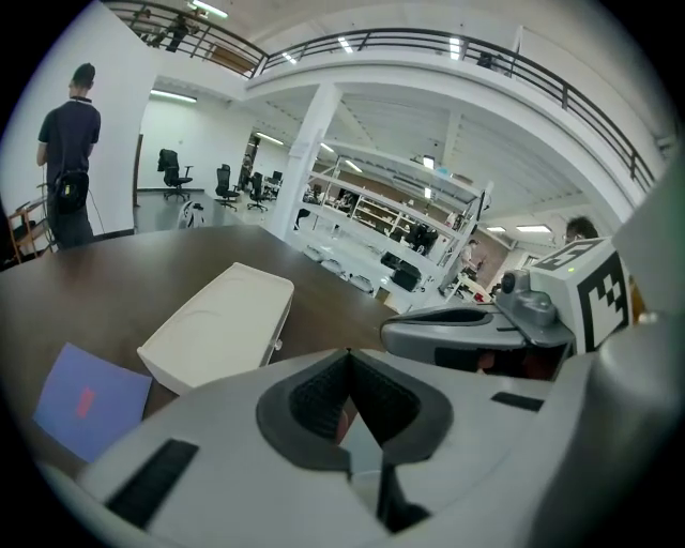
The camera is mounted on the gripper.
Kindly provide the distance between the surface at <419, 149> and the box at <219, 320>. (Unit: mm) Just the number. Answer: 4211
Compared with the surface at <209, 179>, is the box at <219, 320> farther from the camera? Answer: No
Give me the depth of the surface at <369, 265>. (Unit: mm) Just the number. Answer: 2236
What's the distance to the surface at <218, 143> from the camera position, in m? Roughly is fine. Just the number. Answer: 2.98
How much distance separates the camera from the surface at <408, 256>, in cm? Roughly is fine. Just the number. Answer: 169
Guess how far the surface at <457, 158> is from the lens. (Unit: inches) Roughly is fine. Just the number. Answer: 94
